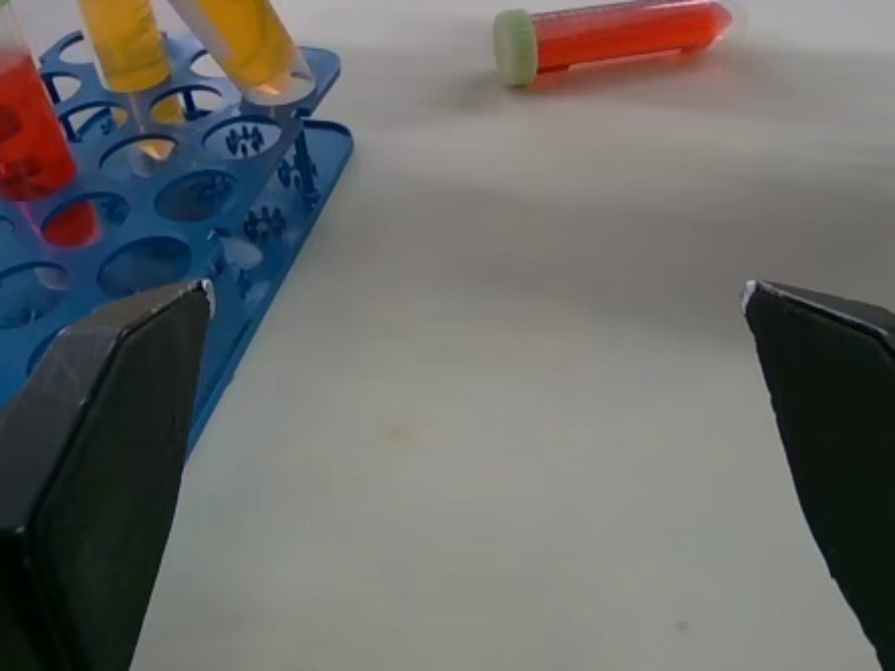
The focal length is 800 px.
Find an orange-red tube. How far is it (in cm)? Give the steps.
Location: (617, 35)
Edge pixels: (497, 51), (725, 30)
Size in the image = √((725 − 497)² + (51 − 30)²) = 229 px
True size ≈ 10.9 cm
Depth = focal length × true size ÷ size in the image = 800 × 10.9 ÷ 229 = 38.1 cm
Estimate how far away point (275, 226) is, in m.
0.299
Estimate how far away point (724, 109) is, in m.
0.345
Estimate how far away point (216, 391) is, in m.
0.248
